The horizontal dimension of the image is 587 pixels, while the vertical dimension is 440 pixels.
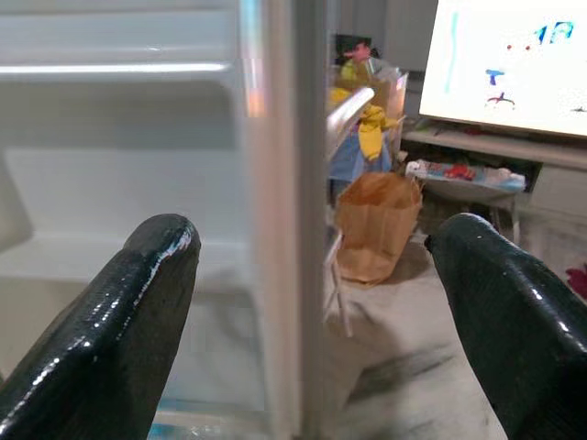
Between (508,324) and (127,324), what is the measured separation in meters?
0.069

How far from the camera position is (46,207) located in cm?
41.8

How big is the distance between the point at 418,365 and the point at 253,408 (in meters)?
0.683

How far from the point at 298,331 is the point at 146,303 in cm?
44.7

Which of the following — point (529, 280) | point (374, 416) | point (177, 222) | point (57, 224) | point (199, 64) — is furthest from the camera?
point (374, 416)

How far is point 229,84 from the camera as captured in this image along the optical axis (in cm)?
28.6

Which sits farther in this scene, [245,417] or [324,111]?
[245,417]

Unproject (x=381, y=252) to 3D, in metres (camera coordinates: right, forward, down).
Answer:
(0.299, 1.274, 0.125)

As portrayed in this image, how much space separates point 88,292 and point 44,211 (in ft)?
1.424

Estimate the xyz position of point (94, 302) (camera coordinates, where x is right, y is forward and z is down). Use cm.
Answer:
(-3.4, 6.2, 1.5)

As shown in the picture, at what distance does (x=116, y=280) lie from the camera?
6.7cm

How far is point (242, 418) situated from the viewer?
504 mm

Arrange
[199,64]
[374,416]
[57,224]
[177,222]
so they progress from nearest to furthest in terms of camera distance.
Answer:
[177,222] < [199,64] < [57,224] < [374,416]

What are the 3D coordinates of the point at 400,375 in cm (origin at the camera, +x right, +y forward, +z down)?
(28.8, 100.3, 43.0)

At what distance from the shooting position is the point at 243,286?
36.9 centimetres

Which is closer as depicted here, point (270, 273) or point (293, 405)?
point (270, 273)

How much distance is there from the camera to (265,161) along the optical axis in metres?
0.309

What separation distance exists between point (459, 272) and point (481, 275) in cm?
1.1

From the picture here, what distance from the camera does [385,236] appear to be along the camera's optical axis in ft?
4.042

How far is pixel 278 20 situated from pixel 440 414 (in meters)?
0.960

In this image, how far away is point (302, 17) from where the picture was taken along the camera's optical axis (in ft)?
1.058

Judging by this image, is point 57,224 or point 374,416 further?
point 374,416

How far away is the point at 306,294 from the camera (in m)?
0.467
